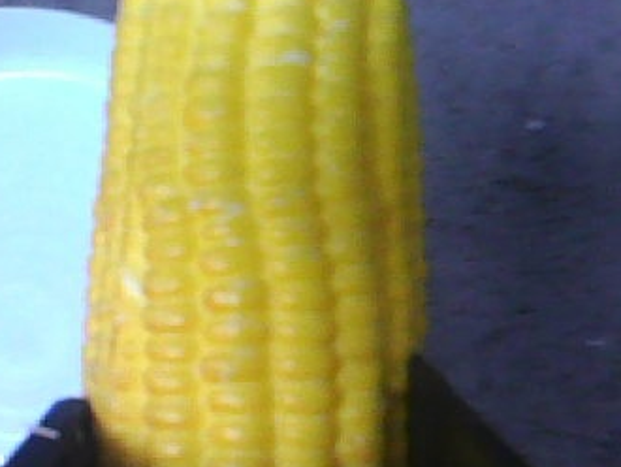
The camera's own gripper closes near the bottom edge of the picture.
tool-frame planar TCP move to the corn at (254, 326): Left by 1 millimeter, then up by 23 millimeters
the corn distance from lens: 102 millimeters
